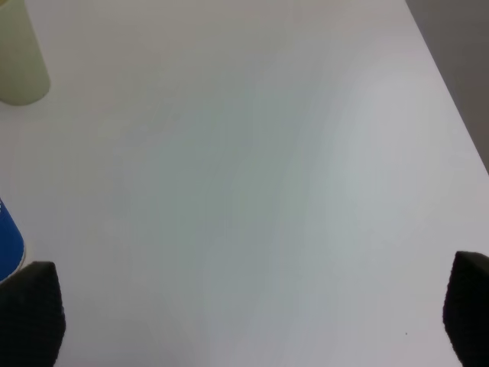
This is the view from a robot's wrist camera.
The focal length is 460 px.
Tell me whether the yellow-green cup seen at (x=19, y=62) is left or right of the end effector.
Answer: left
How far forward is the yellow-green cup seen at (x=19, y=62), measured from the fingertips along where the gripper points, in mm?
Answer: 317mm
